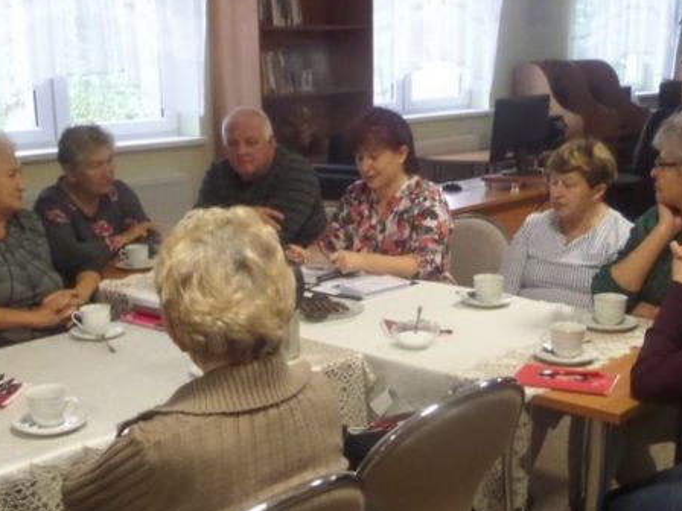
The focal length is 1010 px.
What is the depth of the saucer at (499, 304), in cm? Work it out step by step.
Opposite edges: (459, 298), (511, 303)
Real size: about 13.1 cm
Apparent size = sqrt((511 - 459)^2 + (303 - 298)^2) = 52 px
Distance from the camera = focal length * real size / apparent size = 1010 * 13.1 / 52 = 254.4 cm
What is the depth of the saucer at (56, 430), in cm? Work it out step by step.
Opposite edges: (14, 434), (83, 414)
Real size: about 12.2 cm
Apparent size = sqrt((83 - 14)^2 + (434 - 414)^2) = 72 px
Distance from the camera = focal length * real size / apparent size = 1010 * 12.2 / 72 = 171.1 cm
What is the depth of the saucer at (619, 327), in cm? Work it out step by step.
Opposite edges: (587, 327), (643, 322)
Real size: about 13.0 cm
Apparent size = sqrt((643 - 587)^2 + (327 - 322)^2) = 56 px
Distance from the camera = focal length * real size / apparent size = 1010 * 13.0 / 56 = 234.5 cm
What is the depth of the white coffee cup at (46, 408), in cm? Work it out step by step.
Opposite edges: (24, 404), (67, 404)
Real size: about 7.4 cm
Apparent size = 67 - 24 = 43 px
Distance from the camera = focal length * real size / apparent size = 1010 * 7.4 / 43 = 173.8 cm
